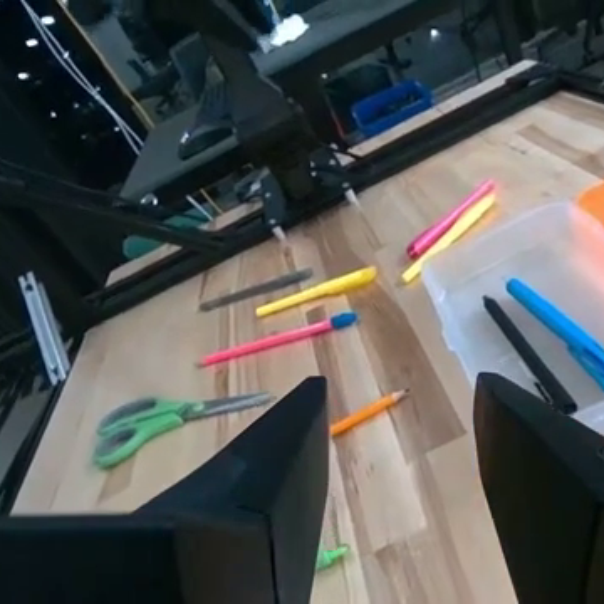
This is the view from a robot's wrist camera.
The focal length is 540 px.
### Q: lateral offset of the blue pen at x=599, y=363 from the end effector's fingertips.
(1) right by 14 centimeters
(2) left by 14 centimeters
(1) right by 14 centimeters

### Q: lateral offset of the black pen at x=544, y=378 from the end effector's fingertips.
(1) right by 11 centimeters
(2) left by 11 centimeters
(1) right by 11 centimeters

### Estimate how much forward motion is left before the fingertips draw even with the blue pen at x=599, y=363.
(1) 10 centimeters
(2) 37 centimeters
(3) 20 centimeters
(3) 20 centimeters

